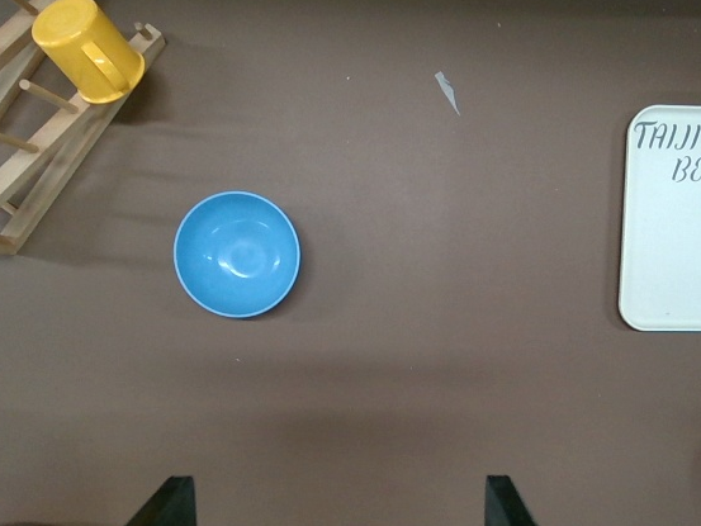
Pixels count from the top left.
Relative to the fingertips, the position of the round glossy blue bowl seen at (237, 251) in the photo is higher.
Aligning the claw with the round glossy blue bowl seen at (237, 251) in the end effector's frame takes 14.5cm to the left and 8.3cm up.
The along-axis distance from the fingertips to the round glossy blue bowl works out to 40.5cm.
